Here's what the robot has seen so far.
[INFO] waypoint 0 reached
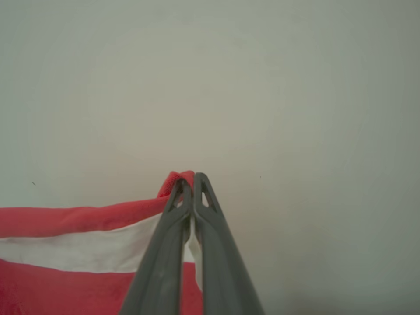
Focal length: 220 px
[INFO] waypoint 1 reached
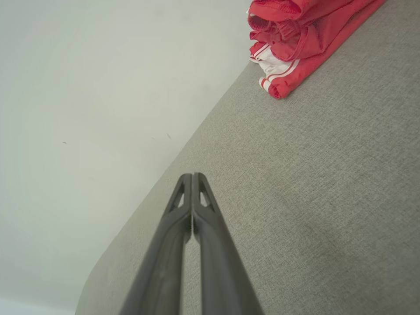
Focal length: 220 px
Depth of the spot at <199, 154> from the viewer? about 40.8 centimeters
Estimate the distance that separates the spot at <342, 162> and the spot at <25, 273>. about 117.6 centimeters
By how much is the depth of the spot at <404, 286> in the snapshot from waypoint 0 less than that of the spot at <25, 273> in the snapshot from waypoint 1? 51.1 centimeters
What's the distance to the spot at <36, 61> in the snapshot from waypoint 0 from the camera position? about 30.6 centimeters
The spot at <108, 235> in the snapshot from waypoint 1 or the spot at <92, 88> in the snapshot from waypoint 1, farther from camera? the spot at <108, 235> in the snapshot from waypoint 1
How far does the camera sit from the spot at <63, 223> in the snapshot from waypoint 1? about 72.6 centimeters
